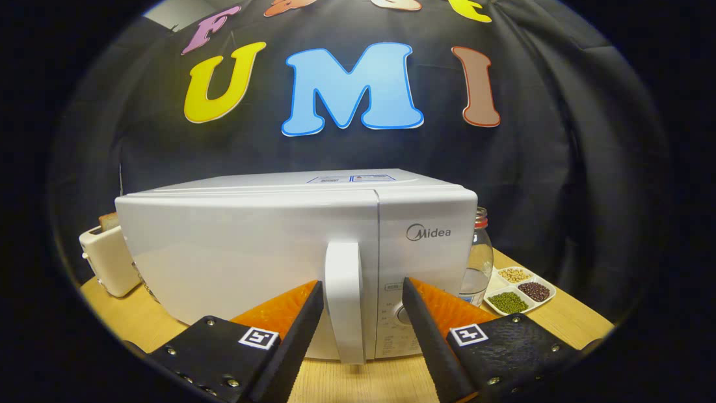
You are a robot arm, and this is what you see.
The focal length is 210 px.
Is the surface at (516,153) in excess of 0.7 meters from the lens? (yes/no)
no

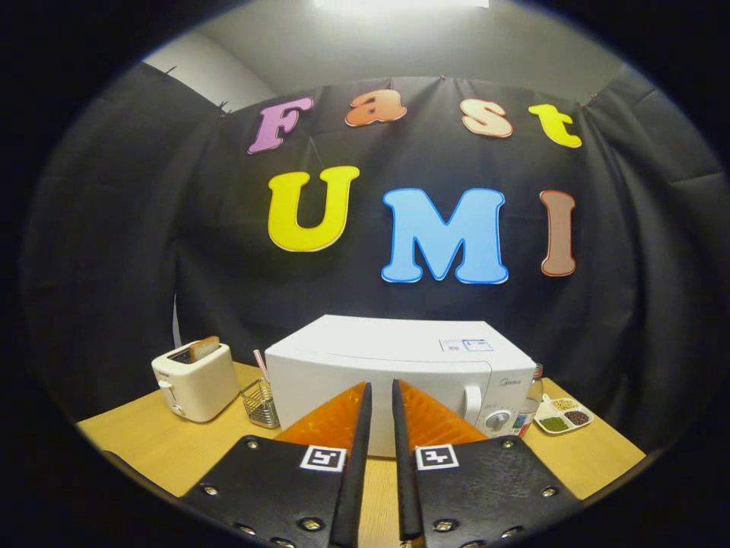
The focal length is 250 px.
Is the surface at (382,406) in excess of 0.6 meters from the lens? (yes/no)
no

